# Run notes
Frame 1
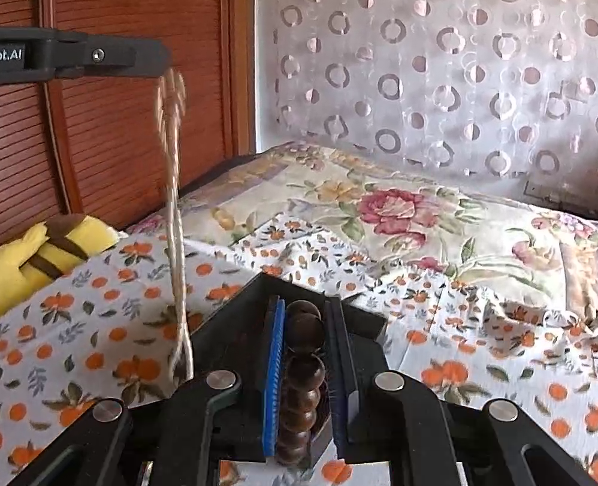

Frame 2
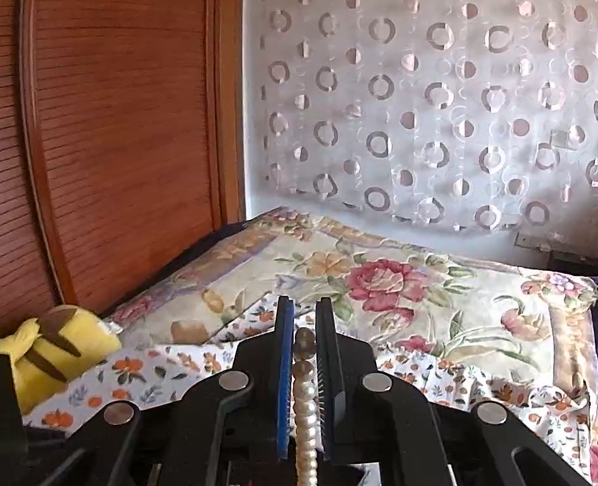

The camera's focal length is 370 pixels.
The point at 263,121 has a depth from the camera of two hundred twenty-five centimetres.
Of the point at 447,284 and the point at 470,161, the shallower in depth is the point at 447,284.
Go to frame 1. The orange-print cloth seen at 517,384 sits twenty-eight centimetres from the camera.
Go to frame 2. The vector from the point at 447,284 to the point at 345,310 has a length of thirty-six centimetres.
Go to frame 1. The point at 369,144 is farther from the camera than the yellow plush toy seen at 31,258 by one hundred fifty-seven centimetres.
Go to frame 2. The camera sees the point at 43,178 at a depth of seventy-four centimetres.
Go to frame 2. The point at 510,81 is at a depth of one hundred fifty-two centimetres.
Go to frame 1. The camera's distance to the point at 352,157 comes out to one hundred forty-eight centimetres.
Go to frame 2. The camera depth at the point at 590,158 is one hundred forty-four centimetres.
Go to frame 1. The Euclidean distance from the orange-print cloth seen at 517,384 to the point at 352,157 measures one hundred twenty-nine centimetres.
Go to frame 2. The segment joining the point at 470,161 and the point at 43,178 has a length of one hundred eighty-nine centimetres.
